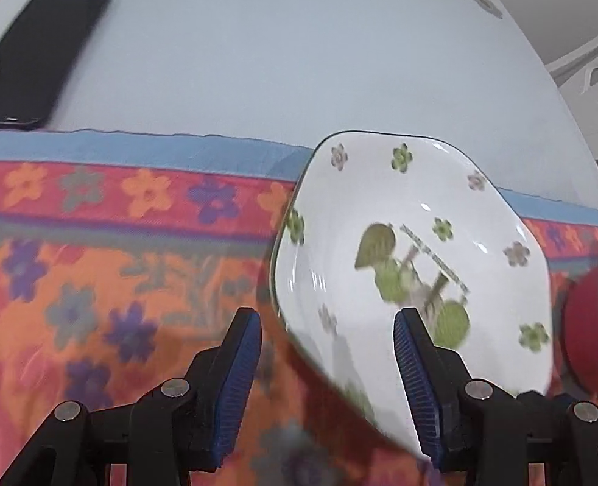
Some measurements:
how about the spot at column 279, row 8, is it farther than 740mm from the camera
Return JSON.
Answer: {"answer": false}
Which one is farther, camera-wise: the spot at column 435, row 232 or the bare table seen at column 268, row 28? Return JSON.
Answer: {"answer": "bare table seen at column 268, row 28"}
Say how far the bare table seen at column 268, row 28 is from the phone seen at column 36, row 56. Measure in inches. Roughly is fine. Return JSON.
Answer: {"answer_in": 8}
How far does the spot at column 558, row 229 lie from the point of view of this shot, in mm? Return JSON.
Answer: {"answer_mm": 302}
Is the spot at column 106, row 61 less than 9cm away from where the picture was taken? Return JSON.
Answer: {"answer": false}
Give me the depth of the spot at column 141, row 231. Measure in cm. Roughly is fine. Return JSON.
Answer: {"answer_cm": 18}
